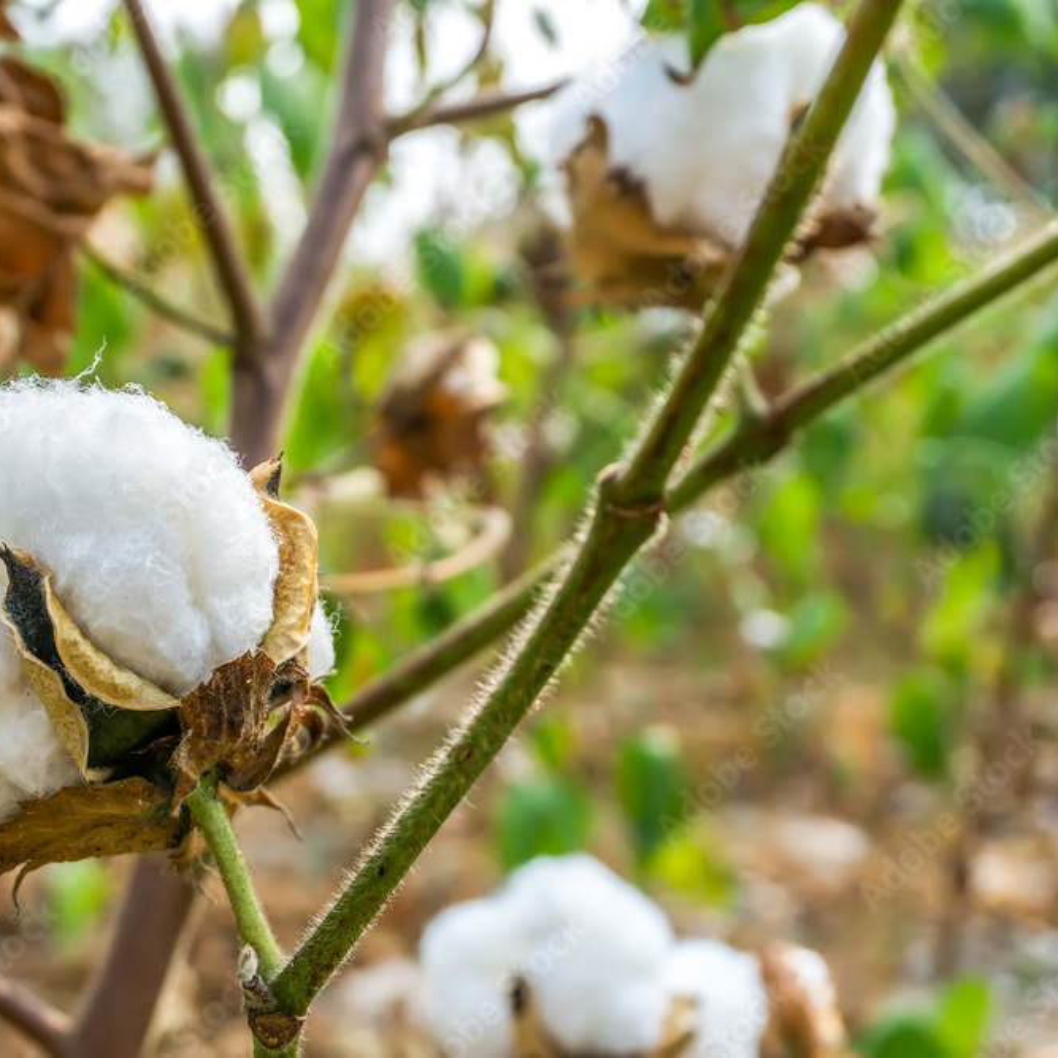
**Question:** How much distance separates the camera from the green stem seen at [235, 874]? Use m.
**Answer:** 0.221 metres

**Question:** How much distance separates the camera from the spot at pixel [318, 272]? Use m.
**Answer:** 0.453 metres

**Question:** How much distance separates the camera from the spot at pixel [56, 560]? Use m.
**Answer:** 0.228 metres

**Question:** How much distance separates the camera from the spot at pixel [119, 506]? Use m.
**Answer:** 0.228 metres

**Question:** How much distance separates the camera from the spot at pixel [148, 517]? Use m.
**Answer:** 0.228 metres

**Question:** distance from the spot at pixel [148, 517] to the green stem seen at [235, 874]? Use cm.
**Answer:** 4.2 centimetres

